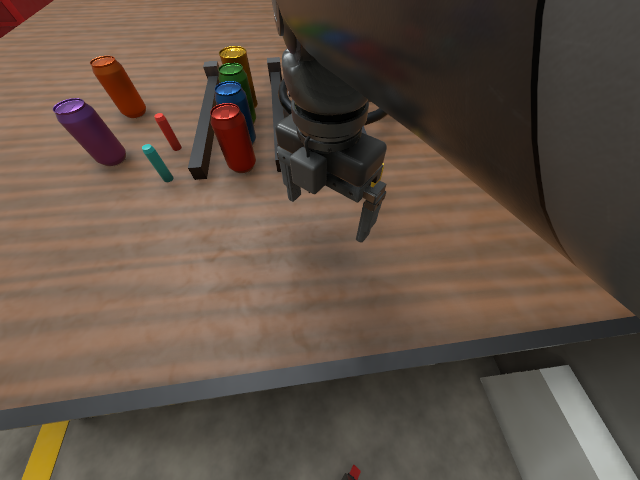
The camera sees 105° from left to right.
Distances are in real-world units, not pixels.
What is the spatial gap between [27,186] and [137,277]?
361 mm

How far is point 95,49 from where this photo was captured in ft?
2.793

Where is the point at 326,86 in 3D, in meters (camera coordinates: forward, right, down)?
(0.186, 0.005, -0.115)

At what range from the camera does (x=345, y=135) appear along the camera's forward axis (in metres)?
0.215

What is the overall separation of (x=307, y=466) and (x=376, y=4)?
124.6 cm

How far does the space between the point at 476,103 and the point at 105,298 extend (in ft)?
1.623

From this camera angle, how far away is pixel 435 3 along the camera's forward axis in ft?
0.098

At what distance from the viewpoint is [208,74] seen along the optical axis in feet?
2.220

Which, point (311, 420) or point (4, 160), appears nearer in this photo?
point (4, 160)

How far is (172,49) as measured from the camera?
0.849m

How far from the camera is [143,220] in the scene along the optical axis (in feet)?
1.484

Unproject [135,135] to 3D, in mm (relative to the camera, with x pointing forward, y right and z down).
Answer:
(590, -438, -248)

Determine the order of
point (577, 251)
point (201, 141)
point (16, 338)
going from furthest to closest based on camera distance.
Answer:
point (201, 141) → point (16, 338) → point (577, 251)

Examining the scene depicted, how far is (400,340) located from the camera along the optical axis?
33.9 centimetres

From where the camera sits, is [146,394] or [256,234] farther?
[256,234]

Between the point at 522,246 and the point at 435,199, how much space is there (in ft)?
0.525

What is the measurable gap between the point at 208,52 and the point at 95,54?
375 millimetres

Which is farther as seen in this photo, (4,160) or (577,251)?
(4,160)

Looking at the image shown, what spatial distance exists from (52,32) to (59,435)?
1.543 m

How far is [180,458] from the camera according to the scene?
93.5 cm

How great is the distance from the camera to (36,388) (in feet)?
1.018

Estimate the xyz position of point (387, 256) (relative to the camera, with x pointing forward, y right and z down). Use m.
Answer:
(0.410, 0.111, 0.027)

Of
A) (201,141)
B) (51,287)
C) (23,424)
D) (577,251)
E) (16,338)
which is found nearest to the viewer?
(577,251)
